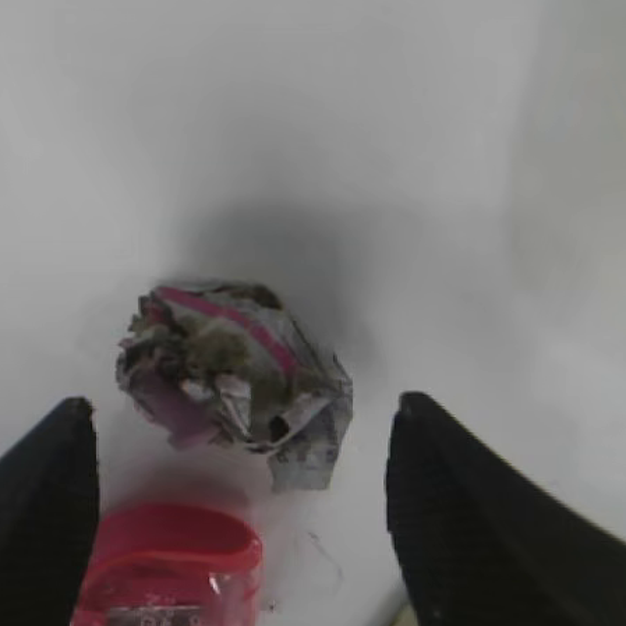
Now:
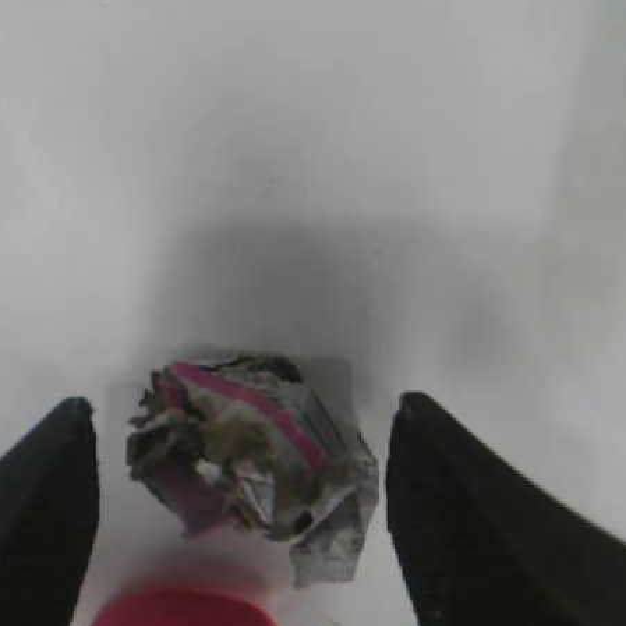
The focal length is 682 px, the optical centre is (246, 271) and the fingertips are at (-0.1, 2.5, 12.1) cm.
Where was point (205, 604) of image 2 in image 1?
[191, 513]
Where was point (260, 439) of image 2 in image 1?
[237, 349]
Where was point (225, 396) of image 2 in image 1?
[207, 315]
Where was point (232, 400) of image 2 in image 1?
[213, 318]
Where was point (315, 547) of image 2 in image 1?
[292, 456]
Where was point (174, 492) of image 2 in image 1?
[161, 404]
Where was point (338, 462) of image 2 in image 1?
[311, 372]
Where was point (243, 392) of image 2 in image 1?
[224, 312]
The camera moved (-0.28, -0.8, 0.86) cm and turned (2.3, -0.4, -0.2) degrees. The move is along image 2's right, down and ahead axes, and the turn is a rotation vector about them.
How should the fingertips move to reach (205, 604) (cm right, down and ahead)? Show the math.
Match in image 1: (191, 513)
Lens distortion: small
Without the rotation = (191, 513) rotated by (-2.3, 0.4, 0.2) degrees = (194, 544)
Disparity in y = 544 - 604 = -60 px
Pixels from centre = 544 - 271 = 273 px
Depth = (focal length * move down - pixels from centre * move ahead) / disparity = (682 * (-0.8) - 273 * 0.86) / (-60) = (-545.6 - 234.78) / (-60) = -780.38 / (-60) = 13.0 cm
Right of the camera = (x - centre x) * depth / focal length = (205 - 246) * 13.0 / 682 = -0.8 cm
Down from the camera = (y - centre y) * depth / focal length = (604 - 271) * 13.0 / 682 = 6.3 cm
From the fingertips = (right, down, depth) - fingertips = (-0.8, 6.3, 13.0) - (-0.1, 2.5, 12.1) = (-0.7, 3.8, 0.9) cm
Between the fingers? no
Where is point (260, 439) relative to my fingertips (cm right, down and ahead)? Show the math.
Match in image 1: (237, 349)
Lens distortion: small
Without the rotation = (237, 349) rotated by (-2.3, 0.4, 0.2) degrees = (241, 377)
Disparity in y = 377 - 439 = -62 px
Pixels from centre = 377 - 271 = 106 px
Depth = (focal length * move down - pixels from centre * move ahead) / disparity = (682 * (-0.8) - 106 * 0.86) / (-62) = (-545.6 - 91.16) / (-62) = -636.76 / (-62) = 10.3 cm
Right of the camera = (x - centre x) * depth / focal length = (260 - 246) * 10.3 / 682 = 0.2 cm
Down from the camera = (y - centre y) * depth / focal length = (439 - 271) * 10.3 / 682 = 2.5 cm
From the fingertips = (right, down, depth) - fingertips = (0.2, 2.5, 10.3) - (-0.1, 2.5, 12.1) = (0.3, 0.0, -1.8) cm
Between the fingers? yes
